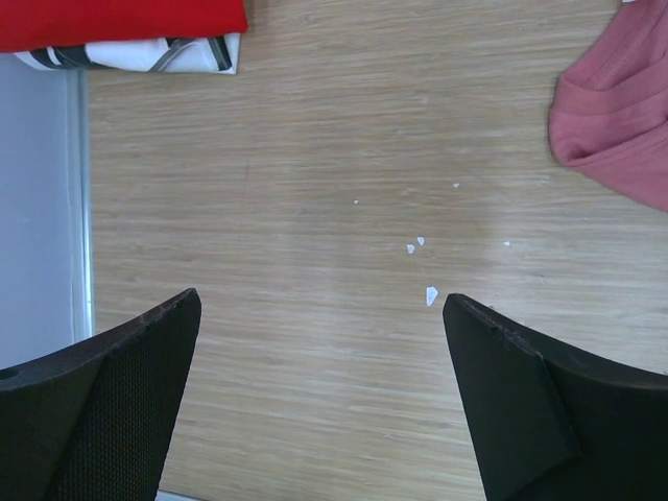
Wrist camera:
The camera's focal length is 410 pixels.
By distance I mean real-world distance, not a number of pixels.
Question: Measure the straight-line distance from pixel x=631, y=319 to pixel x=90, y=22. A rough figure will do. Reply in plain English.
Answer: Straight line: 19 in.

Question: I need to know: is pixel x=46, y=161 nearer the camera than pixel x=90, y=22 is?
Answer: no

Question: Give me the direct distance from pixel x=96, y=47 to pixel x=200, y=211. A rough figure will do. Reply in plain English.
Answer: Roughly 7 in in a straight line.

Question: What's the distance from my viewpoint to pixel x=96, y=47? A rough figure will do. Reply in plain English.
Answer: About 14 in.

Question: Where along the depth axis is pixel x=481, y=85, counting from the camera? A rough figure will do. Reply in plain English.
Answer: Pixel x=481, y=85 sits about 12 in away.

